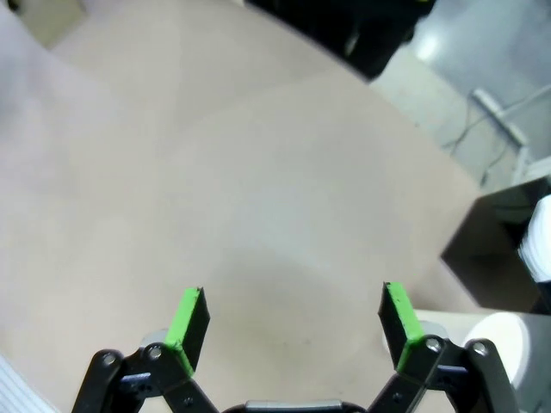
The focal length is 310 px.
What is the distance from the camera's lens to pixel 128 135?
1.102ft

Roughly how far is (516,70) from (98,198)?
2.471 m

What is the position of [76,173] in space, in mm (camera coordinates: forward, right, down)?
(322, -240, -47)

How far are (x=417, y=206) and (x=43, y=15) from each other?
56.8 centimetres

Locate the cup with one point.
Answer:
[508,344]

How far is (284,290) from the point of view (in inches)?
13.22

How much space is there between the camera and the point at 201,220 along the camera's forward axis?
33.4 centimetres

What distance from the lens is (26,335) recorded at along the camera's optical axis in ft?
0.940

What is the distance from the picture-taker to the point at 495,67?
1560mm

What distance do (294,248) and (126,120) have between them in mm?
250

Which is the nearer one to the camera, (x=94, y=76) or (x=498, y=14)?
(x=94, y=76)

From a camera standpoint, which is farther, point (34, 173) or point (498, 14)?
point (498, 14)

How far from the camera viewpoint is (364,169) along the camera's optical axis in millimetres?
365

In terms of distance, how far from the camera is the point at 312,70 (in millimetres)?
374

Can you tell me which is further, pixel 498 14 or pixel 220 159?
pixel 498 14

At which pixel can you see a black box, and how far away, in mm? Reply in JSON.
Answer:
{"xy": [500, 258], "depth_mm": 263}

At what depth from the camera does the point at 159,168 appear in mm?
336

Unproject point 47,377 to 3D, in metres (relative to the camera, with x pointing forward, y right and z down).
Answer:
(0.283, -0.292, 0.211)

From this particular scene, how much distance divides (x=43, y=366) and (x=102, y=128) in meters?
0.314
